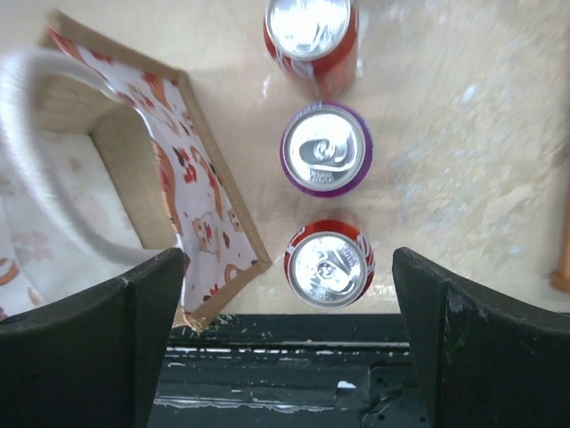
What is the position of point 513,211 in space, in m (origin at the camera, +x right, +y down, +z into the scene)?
(0.206, -0.006, 0.320)

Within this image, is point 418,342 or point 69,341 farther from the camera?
point 418,342

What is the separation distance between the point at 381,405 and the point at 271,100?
0.326 meters

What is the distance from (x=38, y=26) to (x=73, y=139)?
146 millimetres

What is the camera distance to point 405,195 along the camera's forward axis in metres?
0.334

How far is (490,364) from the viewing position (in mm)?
79

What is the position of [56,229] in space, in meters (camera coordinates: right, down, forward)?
(-0.203, 0.009, 0.300)

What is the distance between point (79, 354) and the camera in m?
0.077

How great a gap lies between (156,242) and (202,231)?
0.158 meters

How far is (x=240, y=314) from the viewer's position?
14.95 inches

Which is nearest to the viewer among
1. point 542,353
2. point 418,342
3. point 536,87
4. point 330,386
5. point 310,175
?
point 542,353

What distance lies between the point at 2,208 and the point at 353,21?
0.969 feet

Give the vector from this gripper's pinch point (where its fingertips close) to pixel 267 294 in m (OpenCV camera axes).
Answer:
(-0.023, 0.065, 0.222)

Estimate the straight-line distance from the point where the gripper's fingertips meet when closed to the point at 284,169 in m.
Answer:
0.102

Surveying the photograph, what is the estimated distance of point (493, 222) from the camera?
0.324 metres

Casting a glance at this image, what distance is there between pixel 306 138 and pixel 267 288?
19.1 cm

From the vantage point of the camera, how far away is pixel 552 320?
0.075 m

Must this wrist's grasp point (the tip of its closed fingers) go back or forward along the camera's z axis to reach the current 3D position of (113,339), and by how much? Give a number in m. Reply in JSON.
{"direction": "back", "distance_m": 0.058}

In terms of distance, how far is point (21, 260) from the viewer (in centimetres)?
27.2

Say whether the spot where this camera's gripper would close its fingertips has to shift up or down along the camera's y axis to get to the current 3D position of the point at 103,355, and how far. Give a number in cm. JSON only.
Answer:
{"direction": "down", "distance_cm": 1.9}

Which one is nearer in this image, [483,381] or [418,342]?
[483,381]

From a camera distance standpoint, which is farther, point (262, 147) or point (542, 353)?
point (262, 147)

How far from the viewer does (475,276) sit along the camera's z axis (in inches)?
13.12

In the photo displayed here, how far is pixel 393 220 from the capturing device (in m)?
0.339

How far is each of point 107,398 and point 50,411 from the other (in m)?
0.019

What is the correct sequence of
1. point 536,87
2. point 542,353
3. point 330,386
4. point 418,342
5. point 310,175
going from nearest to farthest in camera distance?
point 542,353 < point 418,342 < point 310,175 < point 536,87 < point 330,386

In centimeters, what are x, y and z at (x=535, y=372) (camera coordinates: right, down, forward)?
(4.6, 2.9, 6.4)
